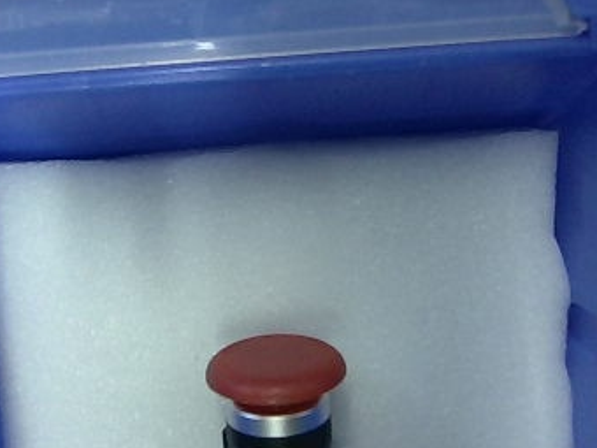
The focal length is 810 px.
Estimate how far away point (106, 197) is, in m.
0.234
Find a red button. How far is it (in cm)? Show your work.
Pixel: (274, 375)
Edges: (206, 374), (345, 374)
Apparent span = 345 - 206 = 139 px
Physical span ≈ 3.7 cm
Distance = focal length * physical span / apparent span = 810 * 3.7 / 139 = 21.6 cm
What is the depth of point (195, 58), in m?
0.197
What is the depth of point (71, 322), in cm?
23.8
